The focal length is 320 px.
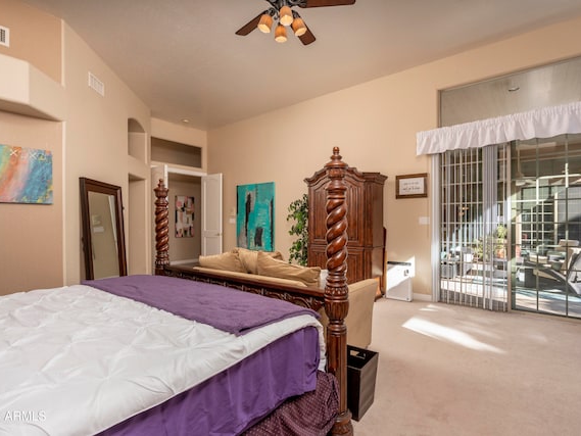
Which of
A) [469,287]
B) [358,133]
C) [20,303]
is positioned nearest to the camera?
[20,303]

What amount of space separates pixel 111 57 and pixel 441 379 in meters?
5.20

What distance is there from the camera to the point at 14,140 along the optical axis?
3.28m

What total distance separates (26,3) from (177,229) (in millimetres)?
5438

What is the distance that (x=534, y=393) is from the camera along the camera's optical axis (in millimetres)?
2049

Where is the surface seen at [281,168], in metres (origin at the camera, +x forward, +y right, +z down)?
(6.21, -0.17, -0.95)

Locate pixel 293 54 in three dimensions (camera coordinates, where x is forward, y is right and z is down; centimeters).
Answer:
(422, 4, -216)

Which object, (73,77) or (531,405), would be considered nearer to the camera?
(531,405)

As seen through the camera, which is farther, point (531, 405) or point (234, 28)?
point (234, 28)

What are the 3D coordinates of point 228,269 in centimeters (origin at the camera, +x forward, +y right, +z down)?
(270, -52, 43)

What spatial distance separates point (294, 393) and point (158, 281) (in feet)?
4.63

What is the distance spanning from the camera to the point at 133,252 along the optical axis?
6089 mm

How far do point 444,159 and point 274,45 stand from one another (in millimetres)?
2740

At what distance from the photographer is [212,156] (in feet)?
24.6

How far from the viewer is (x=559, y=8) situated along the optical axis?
329 centimetres

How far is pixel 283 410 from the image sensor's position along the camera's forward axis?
139cm

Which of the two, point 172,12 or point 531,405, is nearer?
point 531,405

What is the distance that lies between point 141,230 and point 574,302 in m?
6.55

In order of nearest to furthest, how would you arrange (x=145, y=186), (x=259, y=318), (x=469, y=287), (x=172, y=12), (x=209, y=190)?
1. (x=259, y=318)
2. (x=172, y=12)
3. (x=469, y=287)
4. (x=145, y=186)
5. (x=209, y=190)

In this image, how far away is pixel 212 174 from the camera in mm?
7460

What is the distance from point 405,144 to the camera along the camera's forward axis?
4680 millimetres

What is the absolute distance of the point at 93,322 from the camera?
4.91 feet

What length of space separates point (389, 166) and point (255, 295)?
11.8 ft
